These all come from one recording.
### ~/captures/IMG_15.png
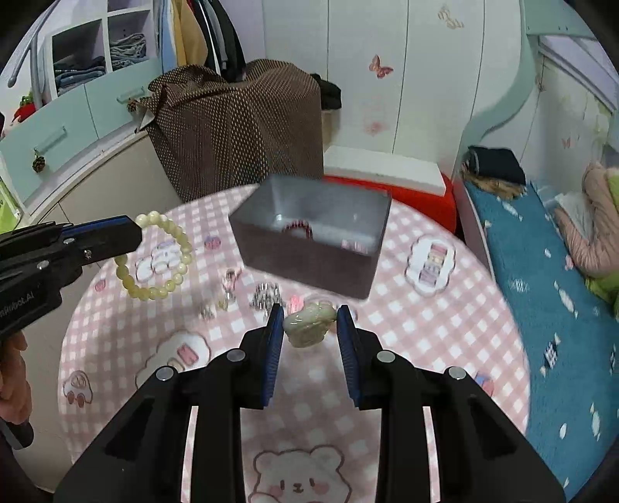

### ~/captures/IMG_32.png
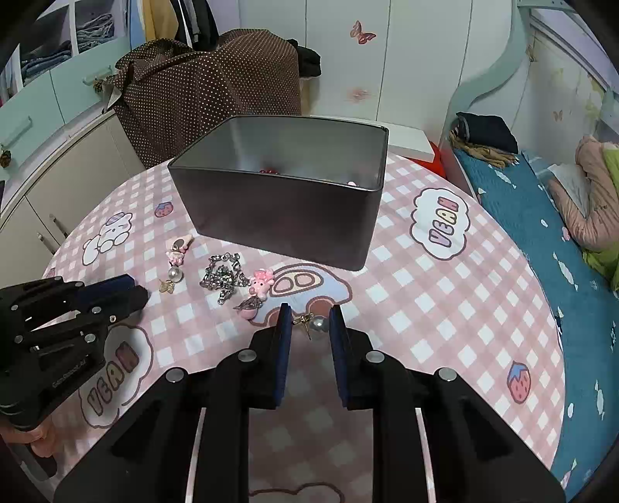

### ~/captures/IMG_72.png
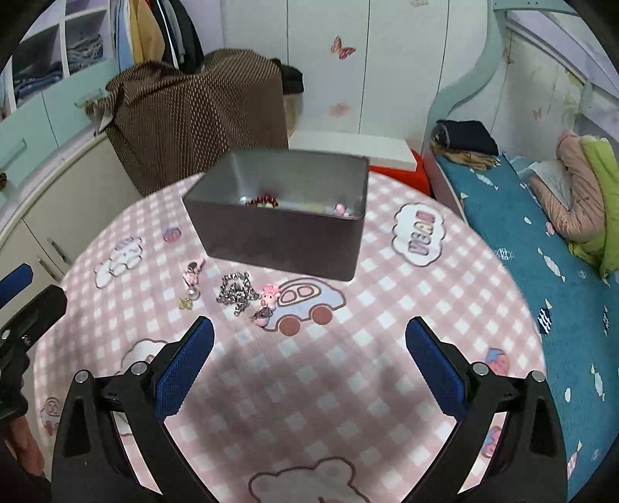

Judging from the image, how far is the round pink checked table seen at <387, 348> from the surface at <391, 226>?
approx 131 millimeters

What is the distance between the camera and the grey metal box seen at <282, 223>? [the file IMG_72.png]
I'd estimate 163 millimeters.

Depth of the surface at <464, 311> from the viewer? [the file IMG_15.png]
That's 207 millimeters.

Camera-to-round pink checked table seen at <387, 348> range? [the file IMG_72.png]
156 millimeters from the camera.

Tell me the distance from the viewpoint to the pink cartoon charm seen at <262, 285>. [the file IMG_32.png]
I'd estimate 152 millimeters.

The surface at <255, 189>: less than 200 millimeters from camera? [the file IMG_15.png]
No.

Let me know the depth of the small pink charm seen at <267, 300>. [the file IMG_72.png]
180 millimeters, roughly.

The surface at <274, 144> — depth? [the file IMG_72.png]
That's 870 millimeters.

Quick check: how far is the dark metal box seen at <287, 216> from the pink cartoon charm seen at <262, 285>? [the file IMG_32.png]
Around 47 millimeters, point to point.

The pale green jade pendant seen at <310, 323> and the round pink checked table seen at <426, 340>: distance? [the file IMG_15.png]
Around 137 millimeters.

